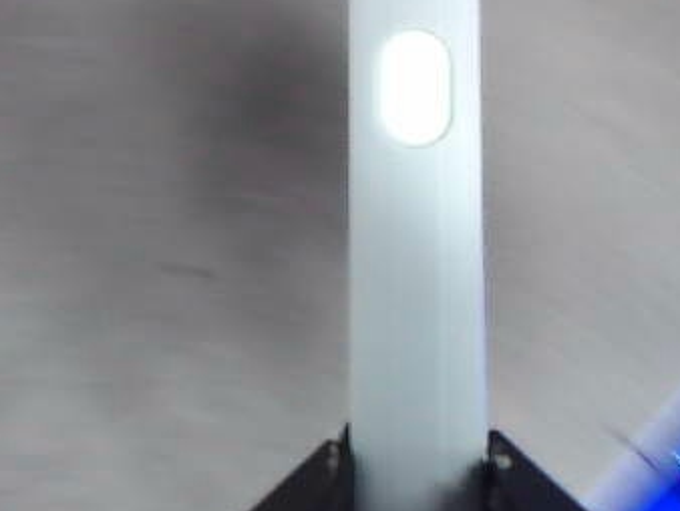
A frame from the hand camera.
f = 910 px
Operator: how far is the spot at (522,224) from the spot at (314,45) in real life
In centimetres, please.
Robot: 9.6
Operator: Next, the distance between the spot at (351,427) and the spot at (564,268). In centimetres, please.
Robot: 19.6
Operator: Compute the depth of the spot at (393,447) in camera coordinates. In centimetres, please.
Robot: 11.3
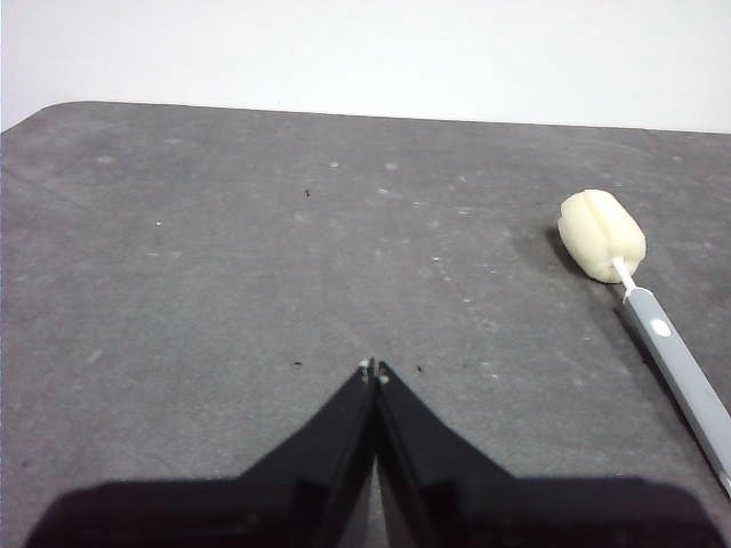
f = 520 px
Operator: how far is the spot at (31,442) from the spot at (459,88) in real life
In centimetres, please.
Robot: 65.4
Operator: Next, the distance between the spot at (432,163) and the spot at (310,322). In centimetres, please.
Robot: 32.9
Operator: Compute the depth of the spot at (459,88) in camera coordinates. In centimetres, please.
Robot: 72.8
